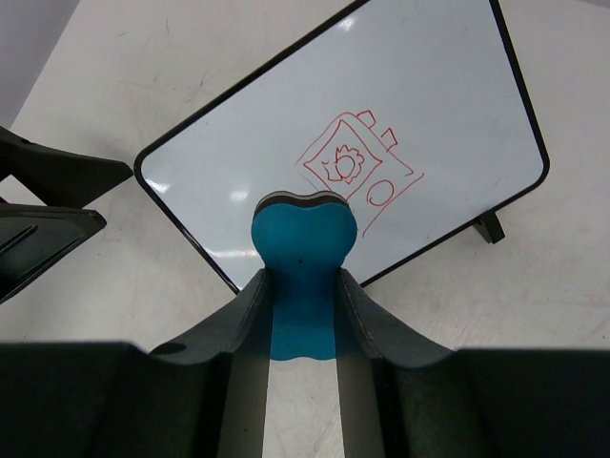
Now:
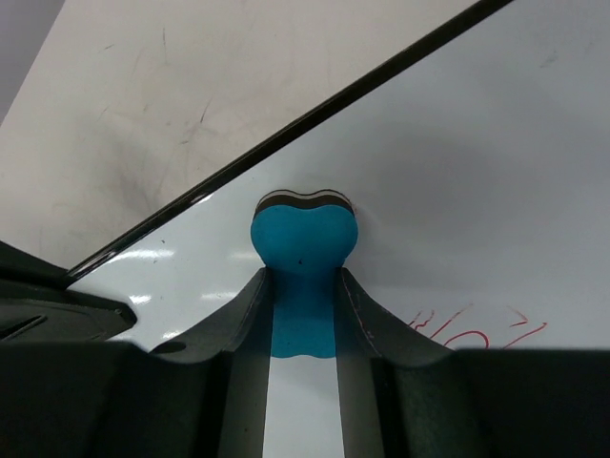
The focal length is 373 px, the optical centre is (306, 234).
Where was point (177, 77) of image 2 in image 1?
[180, 55]
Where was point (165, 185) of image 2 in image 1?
hidden
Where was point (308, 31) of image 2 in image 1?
[277, 20]
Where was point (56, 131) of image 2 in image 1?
[79, 99]
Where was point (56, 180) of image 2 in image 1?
[81, 137]
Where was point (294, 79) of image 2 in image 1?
[269, 53]
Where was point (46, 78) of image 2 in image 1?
[66, 59]
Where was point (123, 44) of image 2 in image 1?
[134, 31]
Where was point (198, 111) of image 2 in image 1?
[198, 78]
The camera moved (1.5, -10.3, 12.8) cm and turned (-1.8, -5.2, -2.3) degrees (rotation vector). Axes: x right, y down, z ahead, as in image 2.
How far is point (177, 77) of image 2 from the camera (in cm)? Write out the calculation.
In image 1: (180, 55)
Lens distortion: small
With the camera's turn undone = (180, 55) rotated by (1.8, 5.2, 2.3) degrees = (222, 41)
Disparity in x = 222 - 177 = 45 px
Pixels from centre = 222 - 306 = -84 px
Depth = (focal length * move right - pixels from centre * move ahead) / disparity = (373 * 1.5 - (-84) * 12.8) / 45 = (559.5 - (-1075.2)) / 45 = 1634.7 / 45 = 36.3 cm
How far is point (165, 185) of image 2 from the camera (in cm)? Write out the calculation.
In image 1: hidden, so can't triangulate
Estimated depth ≈ 35.0 cm
